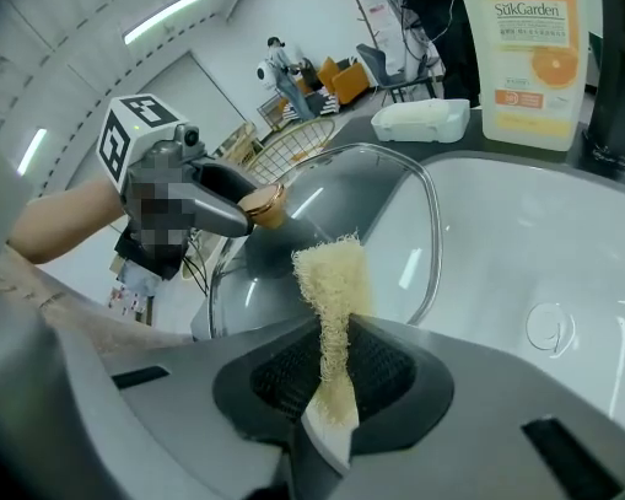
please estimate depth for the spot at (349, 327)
10.3 centimeters from the camera.
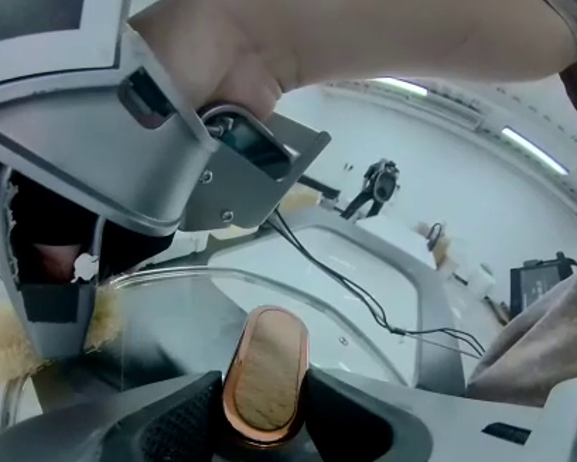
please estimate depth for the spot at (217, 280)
22.7 centimeters from the camera.
